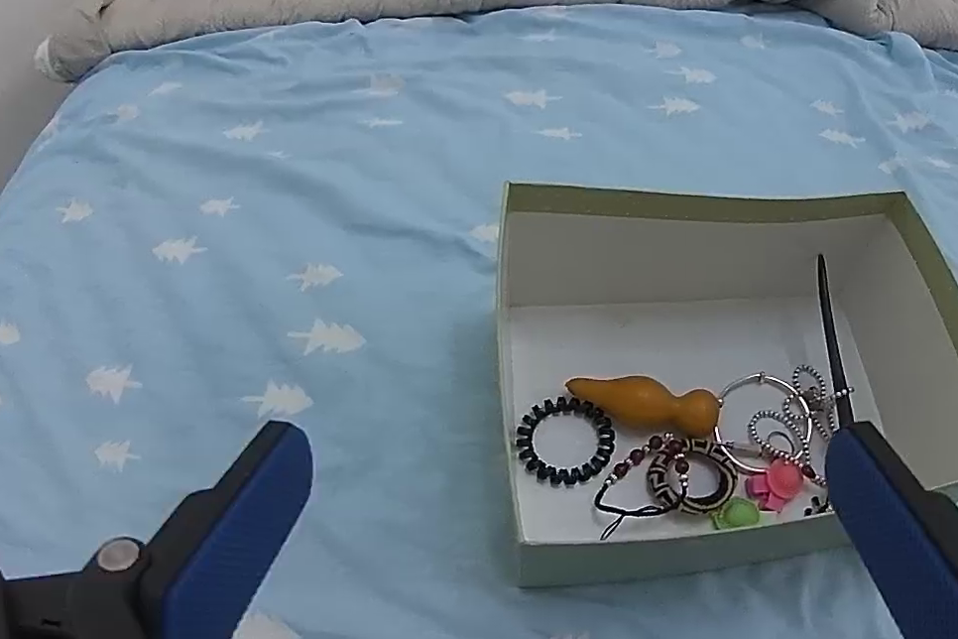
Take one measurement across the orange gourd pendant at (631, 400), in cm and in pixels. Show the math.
Real size: about 8.6 cm
Edge pixels: (567, 390), (718, 415)
Apparent size = sqrt((718 - 567)^2 + (415 - 390)^2) = 153 px
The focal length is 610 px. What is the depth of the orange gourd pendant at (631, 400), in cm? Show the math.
Depth = focal length * real size / apparent size = 610 * 8.6 / 153 = 34.3 cm
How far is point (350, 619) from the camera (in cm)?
24.8
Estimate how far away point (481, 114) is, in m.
0.51
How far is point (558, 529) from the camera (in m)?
0.29
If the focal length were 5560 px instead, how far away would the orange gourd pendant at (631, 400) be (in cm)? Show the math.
Depth = focal length * real size / apparent size = 5560 * 8.6 / 153 = 312.5 cm
